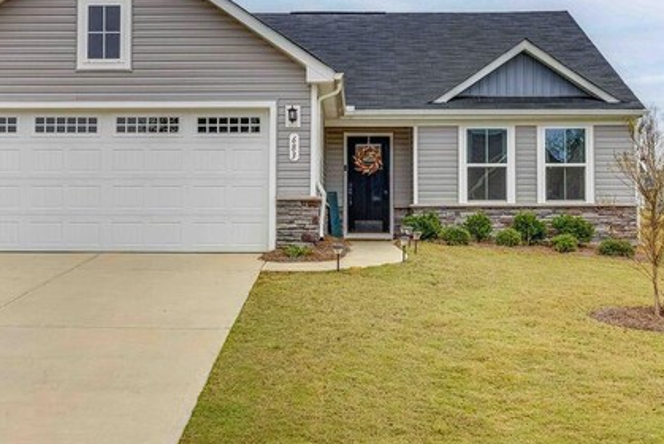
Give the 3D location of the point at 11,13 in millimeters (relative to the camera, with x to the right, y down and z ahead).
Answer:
(-5683, -3701, 10868)

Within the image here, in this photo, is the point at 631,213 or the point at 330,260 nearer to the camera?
the point at 330,260

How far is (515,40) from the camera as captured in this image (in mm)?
16715

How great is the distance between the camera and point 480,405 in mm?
4660

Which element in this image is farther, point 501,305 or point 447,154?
point 447,154

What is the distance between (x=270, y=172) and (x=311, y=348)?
551 cm

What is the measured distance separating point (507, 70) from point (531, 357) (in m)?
10.3

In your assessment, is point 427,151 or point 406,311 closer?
point 406,311

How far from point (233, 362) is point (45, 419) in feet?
5.24

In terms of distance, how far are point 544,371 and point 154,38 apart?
28.6ft

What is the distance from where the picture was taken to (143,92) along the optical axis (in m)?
10.8

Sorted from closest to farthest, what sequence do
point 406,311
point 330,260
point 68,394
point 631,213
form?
point 68,394
point 406,311
point 330,260
point 631,213

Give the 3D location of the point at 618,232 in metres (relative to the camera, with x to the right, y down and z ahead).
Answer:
(6.42, 0.22, 14.05)

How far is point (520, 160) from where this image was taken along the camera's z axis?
14.0m

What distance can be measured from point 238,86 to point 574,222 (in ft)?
25.6

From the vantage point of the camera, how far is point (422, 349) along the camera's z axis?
5.87m

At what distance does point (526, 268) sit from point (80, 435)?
7.98 m

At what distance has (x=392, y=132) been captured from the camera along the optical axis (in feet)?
48.2

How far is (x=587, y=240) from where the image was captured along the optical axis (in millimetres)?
13635

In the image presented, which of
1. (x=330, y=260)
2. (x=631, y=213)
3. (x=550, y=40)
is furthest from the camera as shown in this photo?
(x=550, y=40)

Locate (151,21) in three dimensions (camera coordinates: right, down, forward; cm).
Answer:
(-321, -356, 1089)

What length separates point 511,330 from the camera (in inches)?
257

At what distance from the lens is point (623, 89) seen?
14.5m
